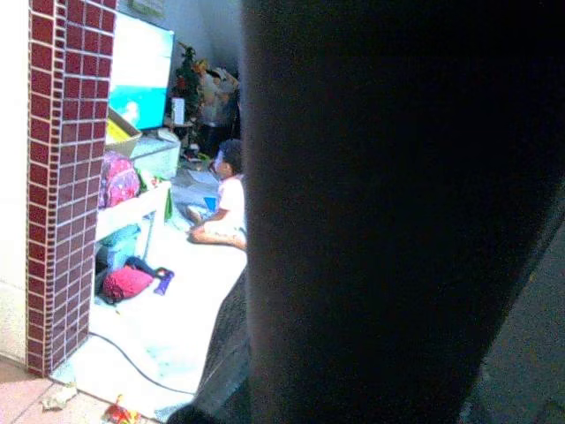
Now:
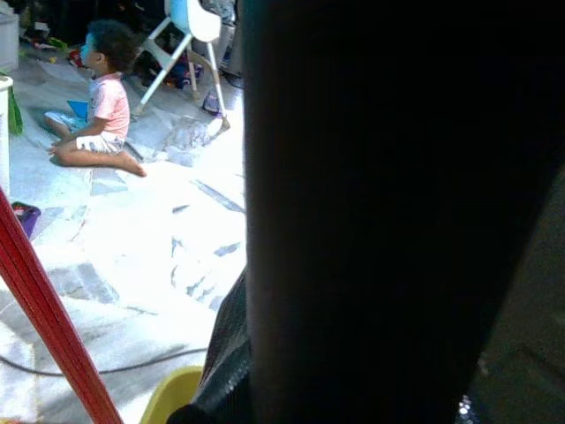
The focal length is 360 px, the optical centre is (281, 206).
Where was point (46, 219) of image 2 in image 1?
[177, 279]
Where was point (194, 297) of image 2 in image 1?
hidden
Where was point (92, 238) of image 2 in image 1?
[206, 296]
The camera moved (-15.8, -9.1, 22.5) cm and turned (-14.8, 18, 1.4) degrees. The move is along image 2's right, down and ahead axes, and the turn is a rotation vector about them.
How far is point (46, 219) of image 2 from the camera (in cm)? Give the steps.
Match in image 1: (177, 279)
Lens distortion: small
Without the rotation = (177, 279) rotated by (14.8, -18, -1.4) degrees = (42, 193)
Disparity in y = 193 - 219 = -26 px
Pixels from centre = 193 - 206 = -13 px
Depth = (focal length × move down - pixels from centre × move ahead) / disparity = (360 × (-9.1) - (-13) × 22.5) / (-26) = (-3276 - (-292.5)) / (-26) = -2983.5 / (-26) = 114.8 cm
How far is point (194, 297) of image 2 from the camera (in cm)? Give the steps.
Match in image 1: hidden, so can't triangulate
Estimated depth ≈ 111.7 cm
